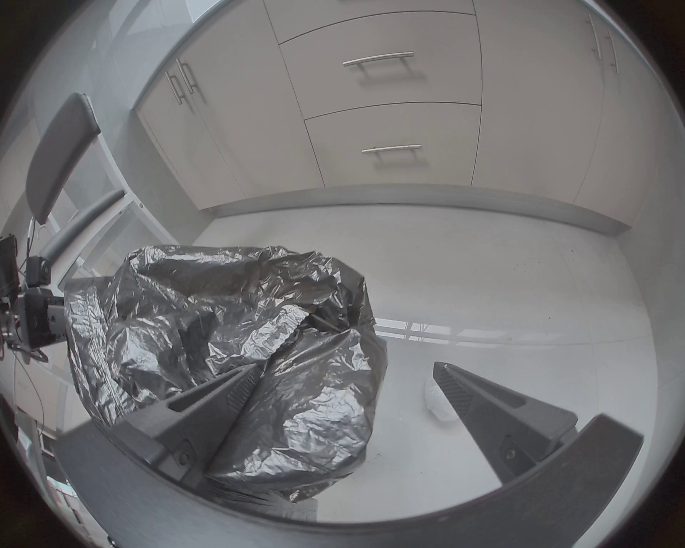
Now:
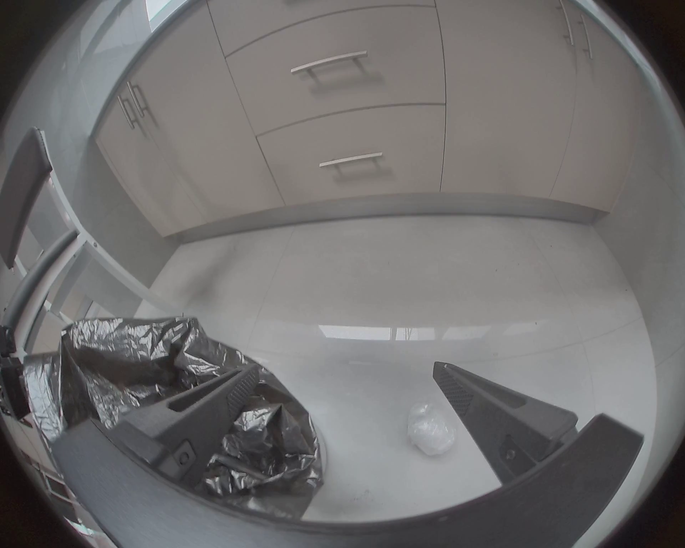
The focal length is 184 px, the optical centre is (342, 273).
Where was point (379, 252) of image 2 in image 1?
[409, 237]
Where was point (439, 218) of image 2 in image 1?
[468, 212]
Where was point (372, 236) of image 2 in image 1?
[404, 221]
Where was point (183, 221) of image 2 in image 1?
[223, 195]
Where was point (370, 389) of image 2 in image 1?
[393, 355]
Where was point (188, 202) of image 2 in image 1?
[230, 177]
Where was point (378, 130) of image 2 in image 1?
[418, 123]
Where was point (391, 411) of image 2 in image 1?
[411, 377]
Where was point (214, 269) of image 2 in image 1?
[250, 241]
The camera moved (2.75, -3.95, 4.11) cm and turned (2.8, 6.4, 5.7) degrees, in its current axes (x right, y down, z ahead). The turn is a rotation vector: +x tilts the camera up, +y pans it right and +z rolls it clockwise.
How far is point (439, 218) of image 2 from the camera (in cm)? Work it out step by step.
Match in image 1: (468, 212)
Lens distortion: too large to triangulate
Depth ≈ 53.9 cm
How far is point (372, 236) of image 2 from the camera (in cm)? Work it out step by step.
Match in image 1: (404, 221)
Lens distortion: small
With the camera's turn undone = (404, 221) rotated by (-2.8, -6.4, -5.7) degrees = (377, 227)
Shift in y = 227 − 236 = -9 px, too small to triangulate
Depth ≈ 54.4 cm
